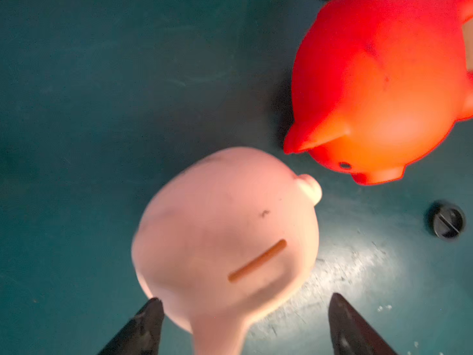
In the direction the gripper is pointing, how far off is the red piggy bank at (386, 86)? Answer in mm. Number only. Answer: 60
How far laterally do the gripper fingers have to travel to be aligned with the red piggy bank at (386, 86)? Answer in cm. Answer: 7.6 to the right
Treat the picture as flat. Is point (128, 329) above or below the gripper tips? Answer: below
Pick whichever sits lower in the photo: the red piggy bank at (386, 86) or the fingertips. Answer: the fingertips
